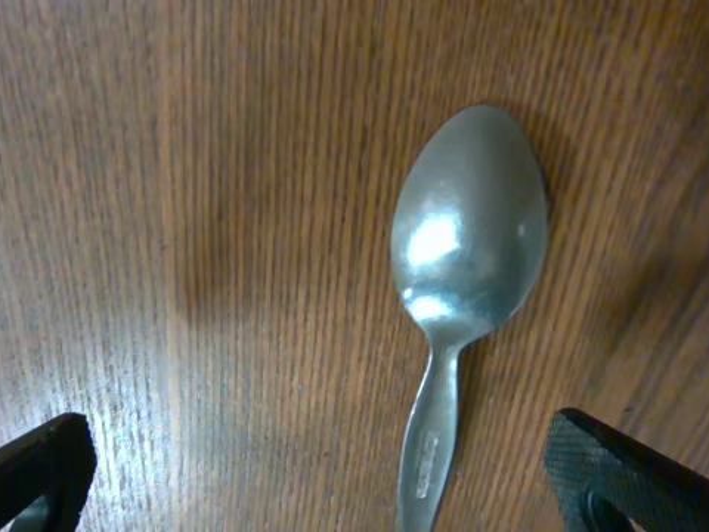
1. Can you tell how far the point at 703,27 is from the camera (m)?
0.09 meters
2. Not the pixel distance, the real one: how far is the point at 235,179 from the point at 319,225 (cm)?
2 centimeters
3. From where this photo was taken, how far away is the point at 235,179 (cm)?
10 centimeters
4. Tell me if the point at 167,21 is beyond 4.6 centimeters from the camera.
Yes
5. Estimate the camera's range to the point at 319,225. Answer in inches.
4 inches
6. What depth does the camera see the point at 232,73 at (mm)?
93 millimeters
